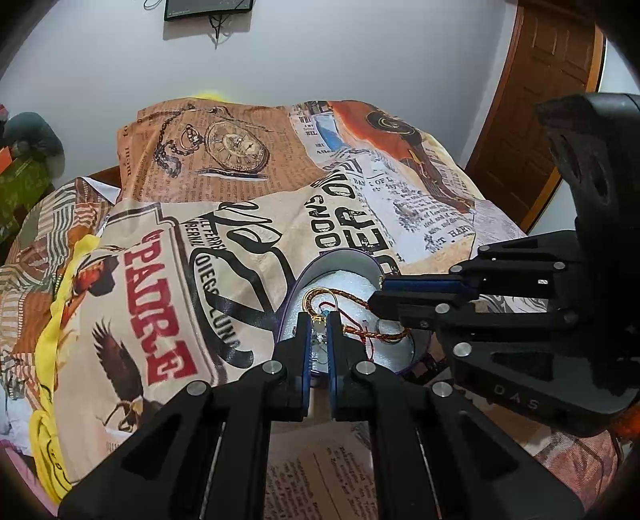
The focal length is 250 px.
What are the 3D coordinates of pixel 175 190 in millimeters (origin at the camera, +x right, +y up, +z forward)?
(-219, 102, 315)

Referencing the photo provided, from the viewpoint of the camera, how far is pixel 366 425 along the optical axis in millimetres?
129

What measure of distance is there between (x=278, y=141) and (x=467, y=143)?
2.043m

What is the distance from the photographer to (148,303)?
0.143 metres

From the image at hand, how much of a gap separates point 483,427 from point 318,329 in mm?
116

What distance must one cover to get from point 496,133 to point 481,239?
1999mm

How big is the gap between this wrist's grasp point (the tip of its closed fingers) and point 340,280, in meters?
0.057

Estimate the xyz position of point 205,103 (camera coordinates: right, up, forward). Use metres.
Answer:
(-0.258, 0.348, 0.429)

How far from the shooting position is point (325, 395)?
142 mm

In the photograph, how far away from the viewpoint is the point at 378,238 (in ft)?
0.781

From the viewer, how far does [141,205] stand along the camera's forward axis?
0.926 feet

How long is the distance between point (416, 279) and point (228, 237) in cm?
16.7

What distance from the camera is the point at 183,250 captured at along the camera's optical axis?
18.1 cm

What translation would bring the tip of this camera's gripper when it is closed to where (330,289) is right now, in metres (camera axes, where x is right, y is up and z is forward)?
(0.007, 0.012, 0.043)

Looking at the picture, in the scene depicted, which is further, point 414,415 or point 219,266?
point 219,266

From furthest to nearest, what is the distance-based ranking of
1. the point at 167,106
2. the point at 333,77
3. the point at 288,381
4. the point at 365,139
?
the point at 333,77 → the point at 365,139 → the point at 167,106 → the point at 288,381

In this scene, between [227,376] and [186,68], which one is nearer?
[227,376]

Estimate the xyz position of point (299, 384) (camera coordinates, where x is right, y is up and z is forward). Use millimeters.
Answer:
(-7, -42, 73)

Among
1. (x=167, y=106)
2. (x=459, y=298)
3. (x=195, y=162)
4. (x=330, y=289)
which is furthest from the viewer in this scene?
(x=167, y=106)

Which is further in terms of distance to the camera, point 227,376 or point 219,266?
point 219,266

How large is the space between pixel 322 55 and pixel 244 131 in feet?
3.145

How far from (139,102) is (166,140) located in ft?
3.117

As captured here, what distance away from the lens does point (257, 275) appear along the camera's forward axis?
0.184 m

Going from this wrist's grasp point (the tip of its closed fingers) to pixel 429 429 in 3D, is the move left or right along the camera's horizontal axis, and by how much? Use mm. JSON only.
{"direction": "right", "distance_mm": 33}

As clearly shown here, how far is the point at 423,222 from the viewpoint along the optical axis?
261 millimetres

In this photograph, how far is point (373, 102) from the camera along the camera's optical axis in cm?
126.3

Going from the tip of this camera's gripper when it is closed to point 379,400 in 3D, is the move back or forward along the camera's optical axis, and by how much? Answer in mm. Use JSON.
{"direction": "back", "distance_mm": 68}
